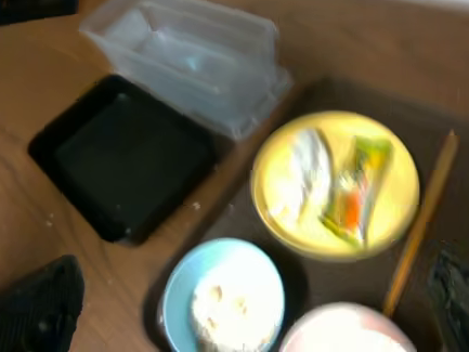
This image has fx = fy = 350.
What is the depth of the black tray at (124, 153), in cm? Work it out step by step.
True size ~ 19.4 cm
Edge pixels: (72, 204), (171, 109)
Size in the image = sqrt((171 - 72)**2 + (204 - 109)**2) = 137 px
Distance from the camera = focal length * true size / size in the image = 350 * 19.4 / 137 = 49.6 cm
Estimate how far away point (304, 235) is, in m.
0.394
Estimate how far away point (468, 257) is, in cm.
34.4
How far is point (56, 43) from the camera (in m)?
0.754
